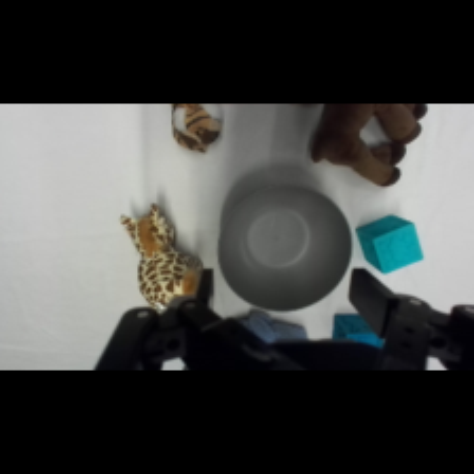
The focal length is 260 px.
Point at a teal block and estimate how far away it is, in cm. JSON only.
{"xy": [390, 244], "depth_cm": 34.7}
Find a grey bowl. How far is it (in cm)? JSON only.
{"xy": [282, 248], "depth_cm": 39.8}
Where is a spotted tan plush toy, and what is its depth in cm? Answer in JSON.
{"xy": [166, 274], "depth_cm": 33.8}
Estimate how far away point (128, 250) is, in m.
0.405
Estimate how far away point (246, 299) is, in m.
0.364
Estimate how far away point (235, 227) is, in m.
0.372
